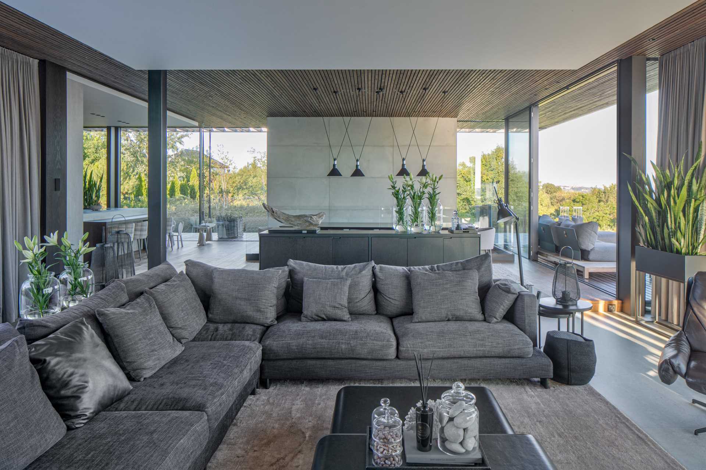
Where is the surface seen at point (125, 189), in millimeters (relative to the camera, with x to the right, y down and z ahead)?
(-4981, -996, 9227)

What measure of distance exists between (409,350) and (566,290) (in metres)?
1.37

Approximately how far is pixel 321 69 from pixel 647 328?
4.69m

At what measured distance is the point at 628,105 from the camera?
4.88 meters

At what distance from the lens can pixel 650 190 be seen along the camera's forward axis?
432 cm

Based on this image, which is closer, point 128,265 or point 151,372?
point 151,372

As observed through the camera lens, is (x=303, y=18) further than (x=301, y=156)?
No

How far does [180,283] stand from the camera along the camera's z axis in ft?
10.4

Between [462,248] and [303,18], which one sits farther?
[462,248]

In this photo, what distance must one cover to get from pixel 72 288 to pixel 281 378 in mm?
1499

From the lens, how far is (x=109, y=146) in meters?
9.23

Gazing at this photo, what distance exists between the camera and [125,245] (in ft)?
23.4

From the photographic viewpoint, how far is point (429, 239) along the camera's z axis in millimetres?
4801

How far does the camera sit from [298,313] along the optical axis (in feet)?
12.1

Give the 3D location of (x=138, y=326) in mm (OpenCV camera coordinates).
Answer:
(-1228, 527, 2408)

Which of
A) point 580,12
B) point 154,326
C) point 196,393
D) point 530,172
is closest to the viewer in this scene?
point 196,393

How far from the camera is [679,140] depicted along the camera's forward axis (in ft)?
14.7

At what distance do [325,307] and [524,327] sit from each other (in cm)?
155

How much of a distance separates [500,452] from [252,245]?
528 cm

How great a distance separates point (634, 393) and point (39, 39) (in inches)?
250

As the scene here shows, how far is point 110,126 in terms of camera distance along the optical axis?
29.7 feet

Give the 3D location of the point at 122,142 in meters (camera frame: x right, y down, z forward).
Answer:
(-5.05, -2.03, 9.21)

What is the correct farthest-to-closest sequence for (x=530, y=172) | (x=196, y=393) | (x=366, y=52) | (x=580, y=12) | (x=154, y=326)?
(x=530, y=172), (x=366, y=52), (x=580, y=12), (x=154, y=326), (x=196, y=393)
